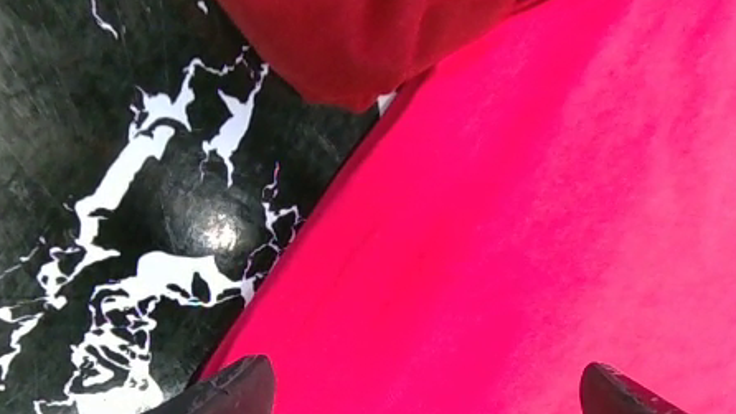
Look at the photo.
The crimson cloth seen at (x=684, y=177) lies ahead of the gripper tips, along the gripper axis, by 4.0 inches.
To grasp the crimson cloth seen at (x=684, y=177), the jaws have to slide right.
